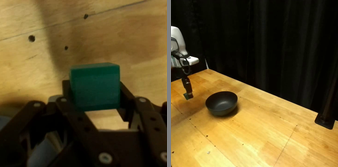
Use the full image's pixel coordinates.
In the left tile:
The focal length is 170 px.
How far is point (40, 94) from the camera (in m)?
0.27
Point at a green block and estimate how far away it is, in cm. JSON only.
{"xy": [96, 84], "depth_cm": 14.3}
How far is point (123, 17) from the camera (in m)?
0.22
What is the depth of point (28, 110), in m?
0.11
